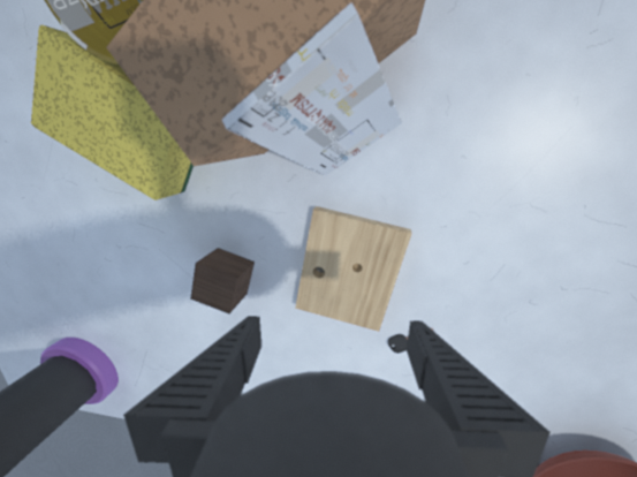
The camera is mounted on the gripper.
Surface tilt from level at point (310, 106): 70 deg
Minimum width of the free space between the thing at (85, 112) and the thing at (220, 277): 55 mm
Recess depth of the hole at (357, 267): 8 mm
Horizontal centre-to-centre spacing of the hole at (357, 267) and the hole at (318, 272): 33 mm
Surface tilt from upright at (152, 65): 90 deg
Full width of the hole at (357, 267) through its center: 8 mm
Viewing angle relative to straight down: 22 deg
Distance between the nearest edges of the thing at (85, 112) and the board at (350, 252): 104 mm
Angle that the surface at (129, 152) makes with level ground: 0 deg
